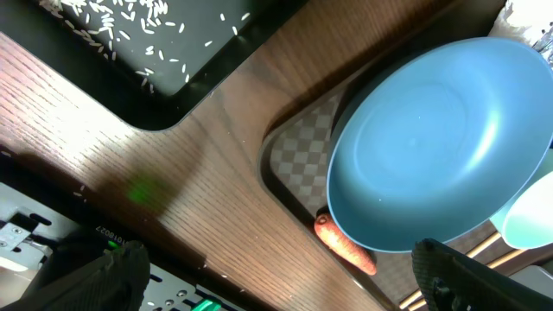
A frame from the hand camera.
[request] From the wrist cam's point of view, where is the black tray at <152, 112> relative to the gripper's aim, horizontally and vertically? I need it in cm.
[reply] left by 8.8; up by 1.3
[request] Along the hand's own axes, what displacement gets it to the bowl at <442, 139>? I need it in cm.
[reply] right by 16.1; down by 3.3; forward by 18.1
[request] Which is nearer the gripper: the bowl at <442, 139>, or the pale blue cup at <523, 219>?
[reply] bowl
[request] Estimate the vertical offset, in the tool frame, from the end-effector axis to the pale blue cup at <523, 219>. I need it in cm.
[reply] down by 12.2
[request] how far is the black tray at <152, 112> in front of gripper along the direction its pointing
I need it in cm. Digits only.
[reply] 12.0
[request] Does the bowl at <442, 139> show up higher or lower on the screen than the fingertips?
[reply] higher
